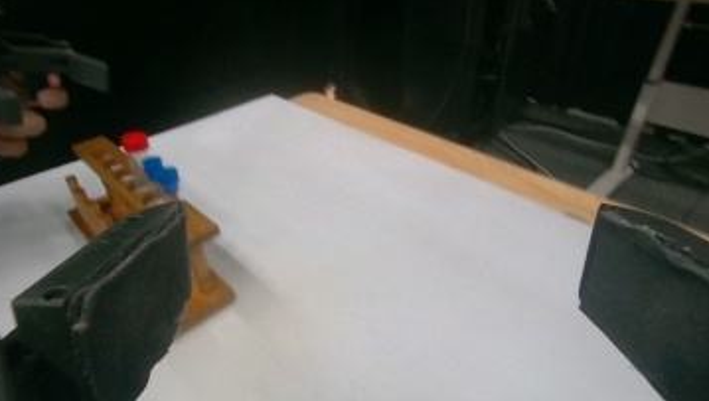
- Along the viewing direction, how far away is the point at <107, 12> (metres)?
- around 1.135 m
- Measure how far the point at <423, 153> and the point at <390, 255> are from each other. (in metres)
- around 0.260 m
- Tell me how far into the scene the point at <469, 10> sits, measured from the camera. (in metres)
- around 1.465 m
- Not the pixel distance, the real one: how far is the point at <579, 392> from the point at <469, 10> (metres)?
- around 1.411 m
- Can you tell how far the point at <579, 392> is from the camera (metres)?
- around 0.314 m
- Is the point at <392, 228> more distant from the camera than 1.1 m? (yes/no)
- no
